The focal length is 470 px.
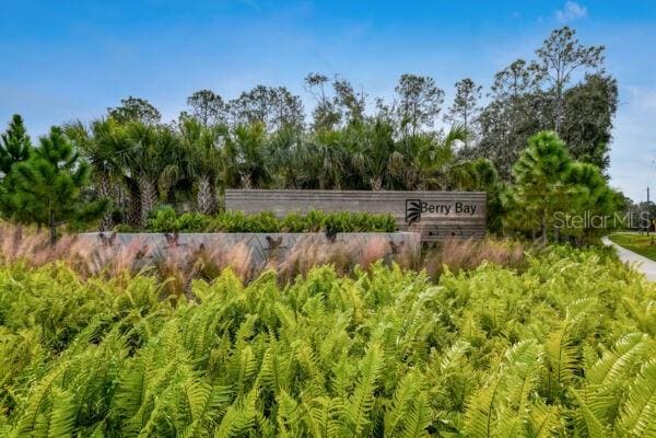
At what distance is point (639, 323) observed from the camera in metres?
2.10

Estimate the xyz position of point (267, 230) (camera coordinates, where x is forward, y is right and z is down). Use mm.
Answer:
(8227, -1062, 201)

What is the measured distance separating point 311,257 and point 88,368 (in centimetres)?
391

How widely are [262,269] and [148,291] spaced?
1872mm

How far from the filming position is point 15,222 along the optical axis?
43.1 ft

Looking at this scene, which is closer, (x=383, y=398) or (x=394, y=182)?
(x=383, y=398)

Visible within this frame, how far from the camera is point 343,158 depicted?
18.0 meters

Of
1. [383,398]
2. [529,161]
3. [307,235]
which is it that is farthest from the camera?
[529,161]

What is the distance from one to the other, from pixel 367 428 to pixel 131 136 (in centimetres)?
1973

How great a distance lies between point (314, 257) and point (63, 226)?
11.5m

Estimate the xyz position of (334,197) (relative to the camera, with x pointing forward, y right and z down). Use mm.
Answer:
(15086, 193, -684)

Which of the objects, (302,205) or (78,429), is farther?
(302,205)

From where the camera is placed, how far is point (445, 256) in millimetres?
5852

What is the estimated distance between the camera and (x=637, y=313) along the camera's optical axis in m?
2.12

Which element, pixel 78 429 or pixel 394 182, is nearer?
pixel 78 429

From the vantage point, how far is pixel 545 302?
2643 mm

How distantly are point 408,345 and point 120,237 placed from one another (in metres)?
7.04

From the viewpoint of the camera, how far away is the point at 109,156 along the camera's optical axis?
61.1 feet

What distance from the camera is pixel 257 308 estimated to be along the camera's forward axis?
2270 millimetres

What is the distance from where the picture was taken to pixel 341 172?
18.0m

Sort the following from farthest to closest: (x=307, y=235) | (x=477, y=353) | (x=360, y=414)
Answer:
(x=307, y=235)
(x=477, y=353)
(x=360, y=414)

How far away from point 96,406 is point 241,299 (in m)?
1.09

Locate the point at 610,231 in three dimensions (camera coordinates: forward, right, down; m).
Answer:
(13.86, 8.33, 0.37)
